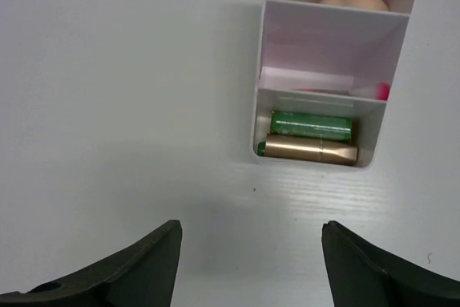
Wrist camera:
If I tell a helper to swap the rose-gold tube at <284, 147> with the beige egg-shaped sponge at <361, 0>, in which direction would they carry the beige egg-shaped sponge across the image, right or left? Return JSON.
Answer:
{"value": "left"}
Hit the beige egg-shaped sponge sideways toward the farthest side edge of the frame. Which way is that, left or right? Return JSON.
Answer:
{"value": "left"}
